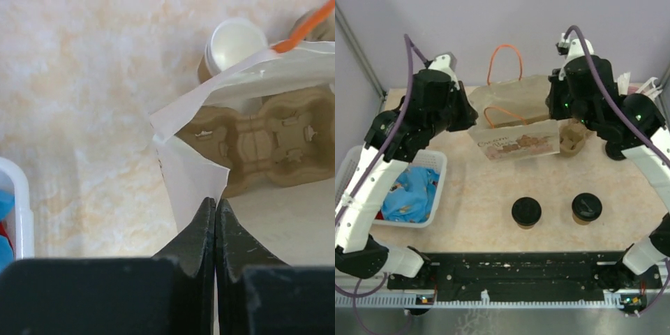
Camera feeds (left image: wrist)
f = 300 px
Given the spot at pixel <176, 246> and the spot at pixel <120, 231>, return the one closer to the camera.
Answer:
The spot at pixel <176, 246> is in front.
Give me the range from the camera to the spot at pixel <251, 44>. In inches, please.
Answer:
Roughly 16.6 inches.
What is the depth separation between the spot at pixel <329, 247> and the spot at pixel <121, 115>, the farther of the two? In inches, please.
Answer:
My estimate is 11.7 inches.
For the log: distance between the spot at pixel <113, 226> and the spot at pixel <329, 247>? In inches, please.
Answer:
Roughly 13.6 inches in a straight line.
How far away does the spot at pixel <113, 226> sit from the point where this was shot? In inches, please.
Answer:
Roughly 18.9 inches.
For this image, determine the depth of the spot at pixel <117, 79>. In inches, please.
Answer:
About 19.6 inches from the camera.
